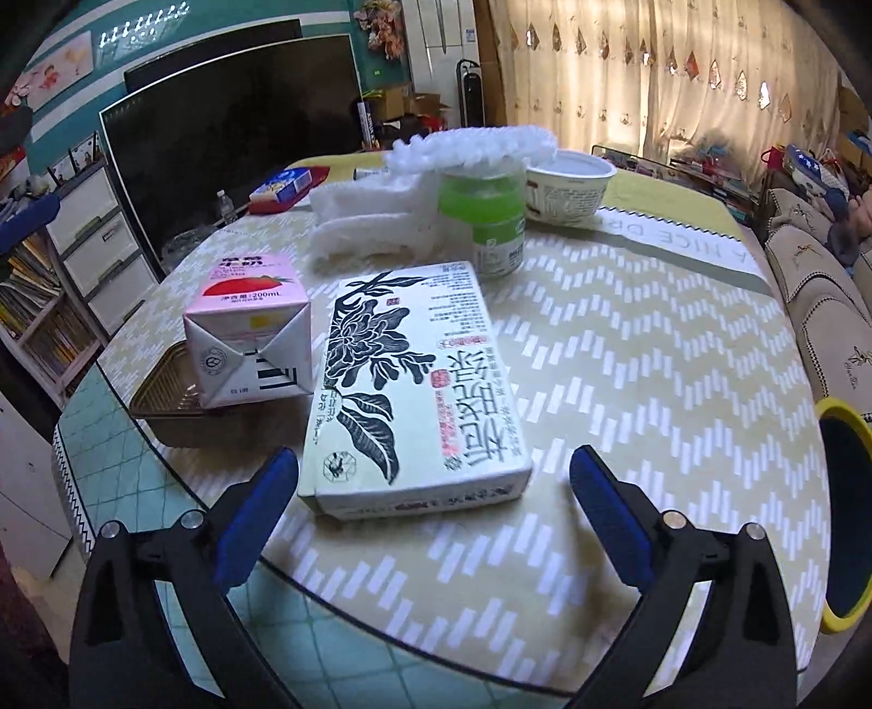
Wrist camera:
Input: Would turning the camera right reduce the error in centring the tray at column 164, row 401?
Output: No.
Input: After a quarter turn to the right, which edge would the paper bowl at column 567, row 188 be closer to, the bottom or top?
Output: Bottom.
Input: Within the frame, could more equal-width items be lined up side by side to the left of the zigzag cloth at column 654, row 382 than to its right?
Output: Yes.
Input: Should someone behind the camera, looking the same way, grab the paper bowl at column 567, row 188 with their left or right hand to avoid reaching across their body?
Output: Right.
